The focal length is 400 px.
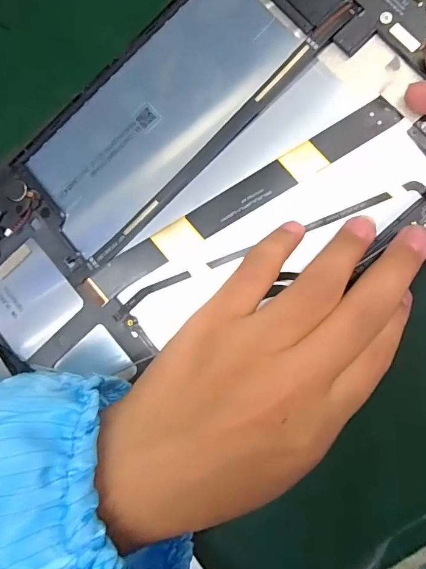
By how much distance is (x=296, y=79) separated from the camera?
15.8cm

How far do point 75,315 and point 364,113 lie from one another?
154 mm

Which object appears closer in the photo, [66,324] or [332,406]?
[332,406]

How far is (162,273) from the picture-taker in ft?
0.591

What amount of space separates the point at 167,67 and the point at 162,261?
88mm

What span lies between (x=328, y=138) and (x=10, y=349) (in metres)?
0.173

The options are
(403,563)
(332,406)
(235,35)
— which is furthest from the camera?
(403,563)

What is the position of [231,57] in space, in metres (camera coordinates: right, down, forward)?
(0.008, -0.102, 0.168)

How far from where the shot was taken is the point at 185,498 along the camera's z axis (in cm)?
14.4

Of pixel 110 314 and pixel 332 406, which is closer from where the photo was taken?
pixel 332 406

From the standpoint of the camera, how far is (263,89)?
6.33 inches

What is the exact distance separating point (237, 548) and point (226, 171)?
18.3 centimetres

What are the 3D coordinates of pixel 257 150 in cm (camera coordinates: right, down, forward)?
(1.9, -5.8, 16.6)

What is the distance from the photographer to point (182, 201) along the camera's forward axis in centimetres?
17.7

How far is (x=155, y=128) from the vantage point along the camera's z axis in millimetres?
177

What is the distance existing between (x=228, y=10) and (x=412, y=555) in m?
0.256

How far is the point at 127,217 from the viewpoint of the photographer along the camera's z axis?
0.604 feet

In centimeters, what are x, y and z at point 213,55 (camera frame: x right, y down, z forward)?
(0.0, -10.4, 17.0)

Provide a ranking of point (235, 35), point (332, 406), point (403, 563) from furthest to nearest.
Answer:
point (403, 563) → point (235, 35) → point (332, 406)

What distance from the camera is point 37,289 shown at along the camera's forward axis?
0.646ft

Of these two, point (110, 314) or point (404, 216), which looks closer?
point (404, 216)

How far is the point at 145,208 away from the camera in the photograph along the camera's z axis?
7.13 inches

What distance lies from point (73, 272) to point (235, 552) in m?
0.157
